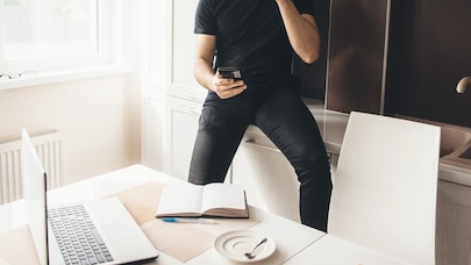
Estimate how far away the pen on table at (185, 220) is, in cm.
150.0
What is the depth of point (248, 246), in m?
1.357
